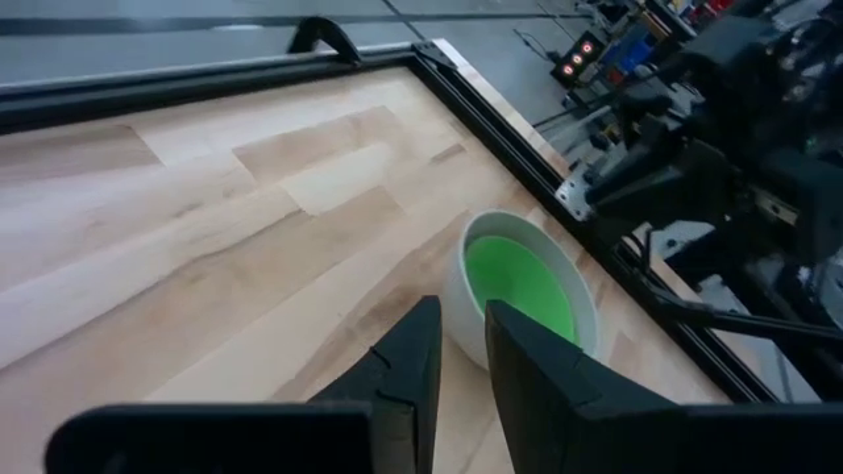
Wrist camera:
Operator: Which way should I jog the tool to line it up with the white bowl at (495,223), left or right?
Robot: Right!
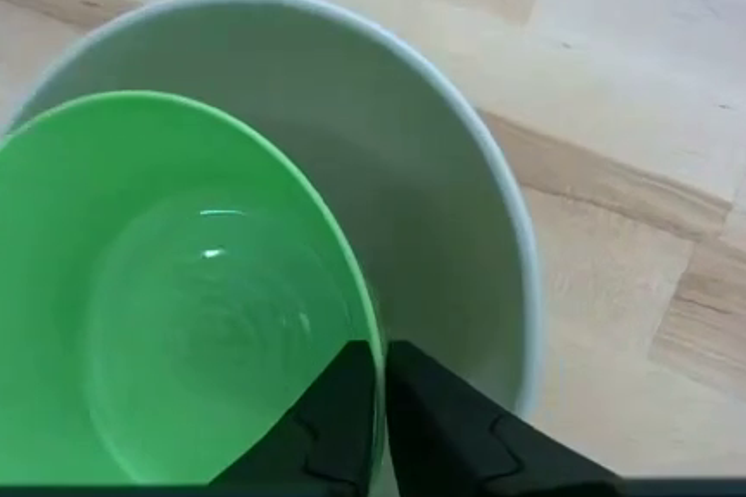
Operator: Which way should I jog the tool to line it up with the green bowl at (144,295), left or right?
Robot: Left!
